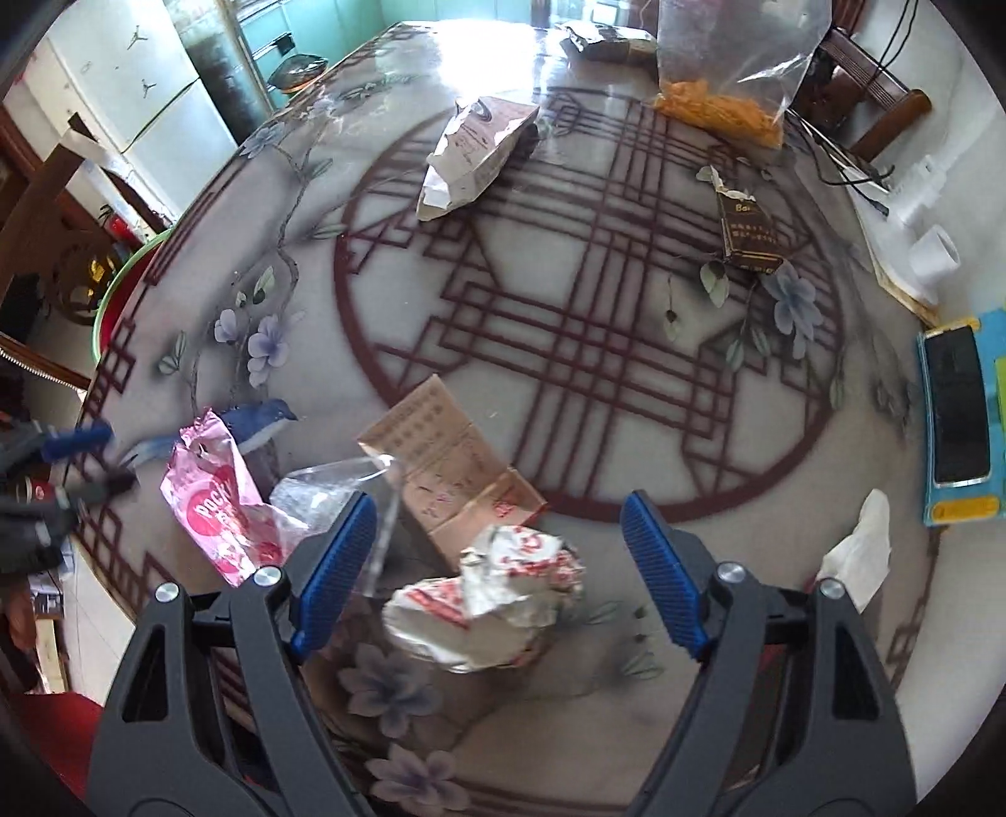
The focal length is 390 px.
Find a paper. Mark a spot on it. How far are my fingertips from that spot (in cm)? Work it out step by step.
Where the fingertips would meet: at (504, 500), depth ~ 12.9 cm
Paper: at (459, 489), depth ~ 18.9 cm
Ahead = object depth - fingertip depth = 18.9 - 12.9 = 6.0 cm
Right of the fingertips ~ -2.2 cm
Down from the fingertips ~ 1.1 cm
Total distance = sqrt(ahead**2 + right**2 + down**2) = sqrt(6.0**2 + (-2.2)**2 + 1.1**2) = 6.5 cm
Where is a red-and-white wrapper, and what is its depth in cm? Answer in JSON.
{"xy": [487, 616], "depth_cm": 13.1}
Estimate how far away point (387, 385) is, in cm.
22.2
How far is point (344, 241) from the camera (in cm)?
25.7
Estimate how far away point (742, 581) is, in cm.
6.5
